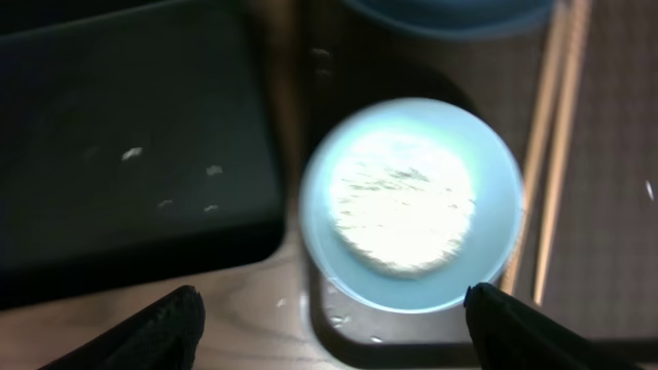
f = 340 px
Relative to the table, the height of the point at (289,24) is zero centimetres.
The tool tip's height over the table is fourteen centimetres.
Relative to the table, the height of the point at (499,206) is three centimetres.
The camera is twenty-three centimetres above the table.
